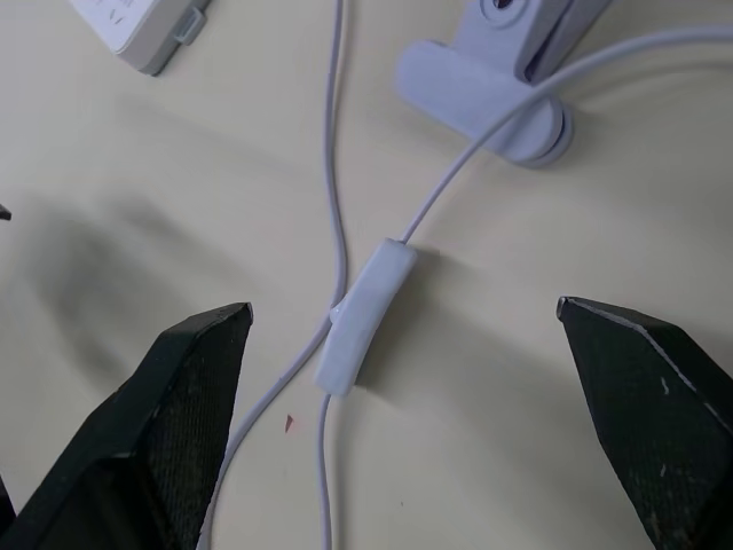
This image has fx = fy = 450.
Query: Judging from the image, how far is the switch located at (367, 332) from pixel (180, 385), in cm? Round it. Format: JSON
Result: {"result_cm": 10}
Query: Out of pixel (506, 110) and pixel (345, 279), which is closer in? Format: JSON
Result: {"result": "pixel (506, 110)"}
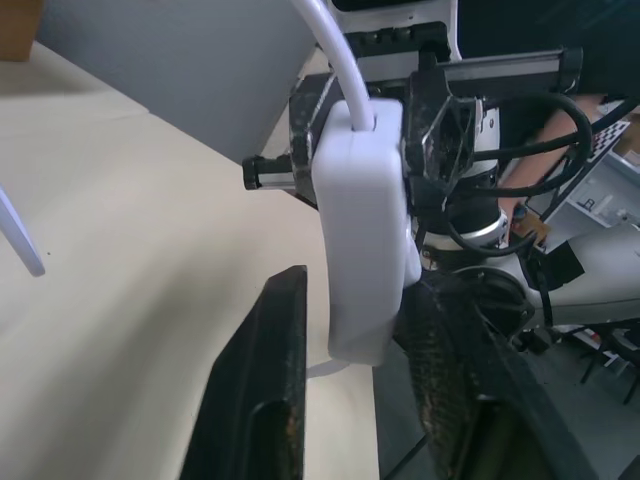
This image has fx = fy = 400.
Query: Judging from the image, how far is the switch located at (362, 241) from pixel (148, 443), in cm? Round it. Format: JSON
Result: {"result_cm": 19}
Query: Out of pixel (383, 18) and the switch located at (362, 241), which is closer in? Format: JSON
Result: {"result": "switch located at (362, 241)"}
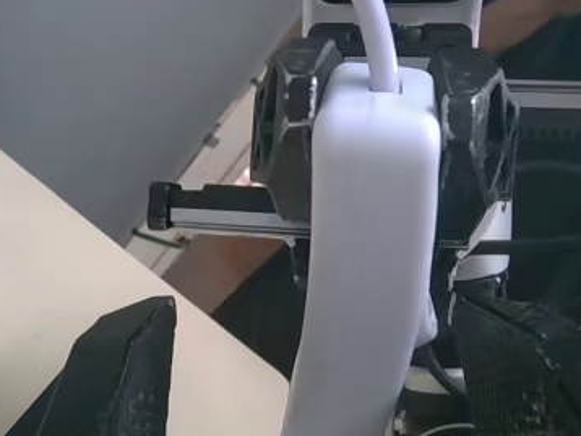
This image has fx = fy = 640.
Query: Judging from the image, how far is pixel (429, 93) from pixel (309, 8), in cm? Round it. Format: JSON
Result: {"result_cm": 8}
